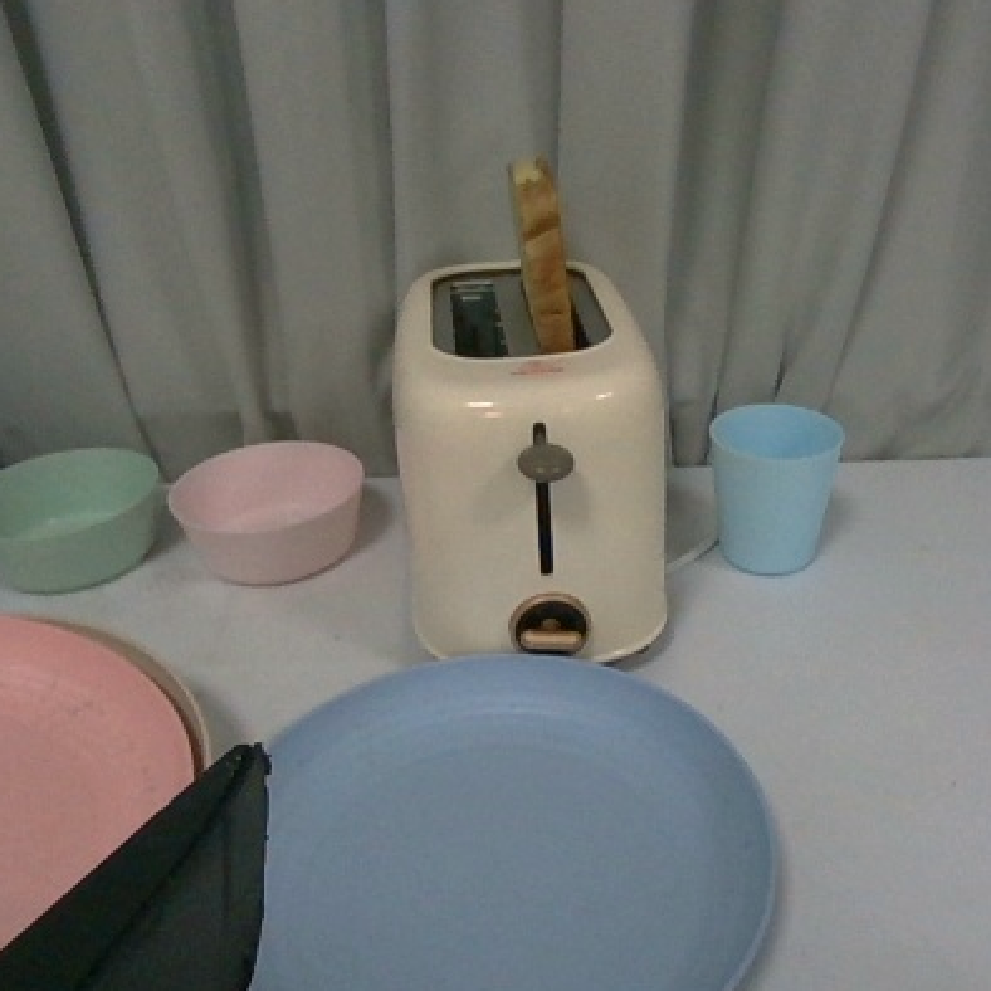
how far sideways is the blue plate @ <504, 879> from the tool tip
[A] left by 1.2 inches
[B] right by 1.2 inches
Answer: A
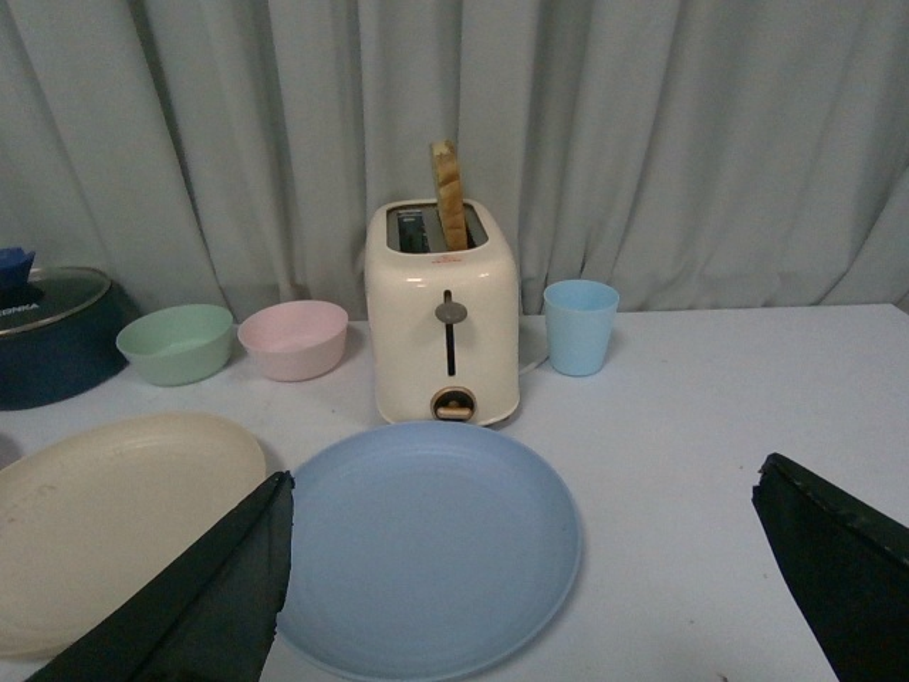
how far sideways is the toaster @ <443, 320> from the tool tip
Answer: Left by 0.7 inches.
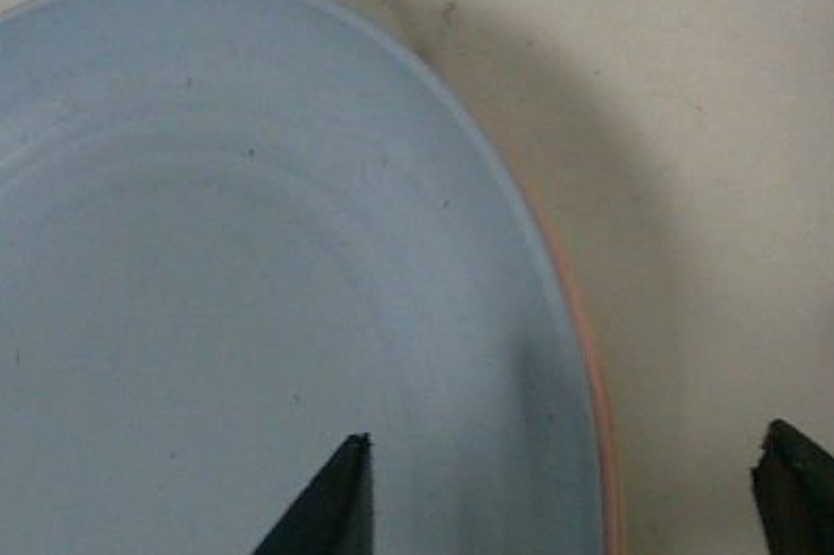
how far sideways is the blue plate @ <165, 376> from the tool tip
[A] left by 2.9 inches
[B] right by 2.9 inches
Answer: A
